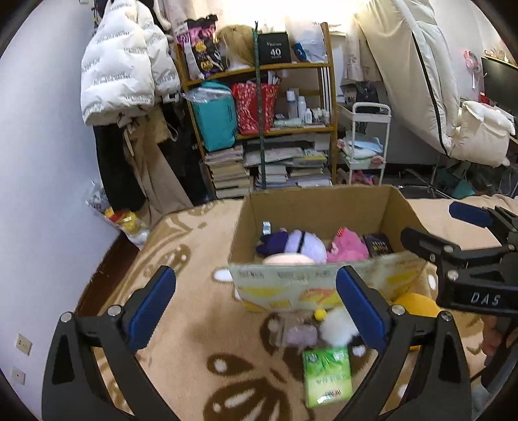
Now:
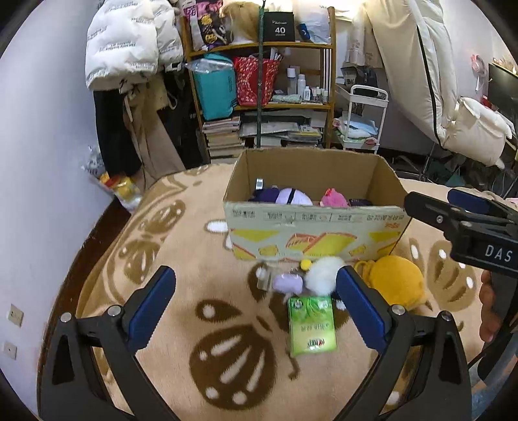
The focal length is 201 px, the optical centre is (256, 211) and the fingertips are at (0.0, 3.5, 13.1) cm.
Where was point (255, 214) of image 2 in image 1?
[264, 275]
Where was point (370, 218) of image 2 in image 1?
[386, 266]
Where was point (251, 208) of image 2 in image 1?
[259, 270]
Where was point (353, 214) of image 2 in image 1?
[368, 266]
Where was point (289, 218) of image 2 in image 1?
[301, 276]
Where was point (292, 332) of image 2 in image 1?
[307, 385]
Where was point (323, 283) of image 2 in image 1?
[339, 334]
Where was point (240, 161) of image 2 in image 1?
[244, 208]
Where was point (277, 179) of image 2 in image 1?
[285, 222]
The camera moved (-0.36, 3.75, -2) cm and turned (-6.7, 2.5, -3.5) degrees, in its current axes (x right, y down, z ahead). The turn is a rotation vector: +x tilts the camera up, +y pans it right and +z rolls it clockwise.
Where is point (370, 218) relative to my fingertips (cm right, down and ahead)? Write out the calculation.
Match in image 1: (386, 266)
Lens distortion: too large to triangulate
Estimated depth ≈ 20.7 cm
Right of the camera ≈ 13.4 cm
Down from the camera ≈ 0.9 cm
Offset = (right, down, depth) - fingertips = (13.4, 0.9, 20.7) - (0.0, 3.5, 13.1) = (13.4, -2.6, 7.6) cm
If I closed now, would that point be between the fingertips? no
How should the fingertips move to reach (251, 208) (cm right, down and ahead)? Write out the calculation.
Match in image 1: (259, 270)
Lens distortion: small
Corrected for the turn = (259, 270) rotated by (6.7, -2.5, 3.5) degrees = (247, 245)
Parallax in y = 245 - 208 = 37 px
Pixels from centre = 245 - 211 = 34 px
Depth = (focal length * move down - pixels from centre * move ahead) / parallax = (201 * 3.75 - 34 * (-2)) / 37 = (753.75 - (-68)) / 37 = 821.75 / 37 = 22.2 cm
Right of the camera = (x - centre x) * depth / focal length = (251 - 256) * 22.2 / 201 = -0.6 cm
Down from the camera = (y - centre y) * depth / focal length = (208 - 211) * 22.2 / 201 = -0.3 cm
Offset = (right, down, depth) - fingertips = (-0.6, -0.3, 22.2) - (0.0, 3.5, 13.1) = (-0.6, -3.8, 9.1) cm
If I closed now, would that point be between the fingertips? no
